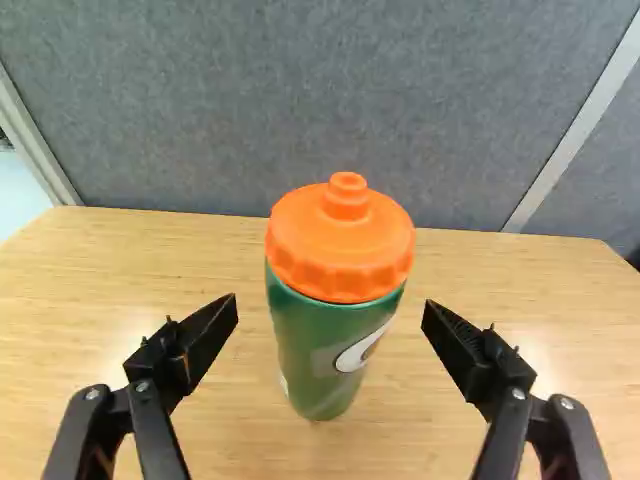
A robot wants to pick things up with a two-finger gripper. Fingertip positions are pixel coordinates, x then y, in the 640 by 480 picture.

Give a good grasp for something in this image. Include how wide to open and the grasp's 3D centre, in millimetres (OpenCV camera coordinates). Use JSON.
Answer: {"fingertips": [[248, 236], [432, 261]], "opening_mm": 86, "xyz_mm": [4, -1, 110]}

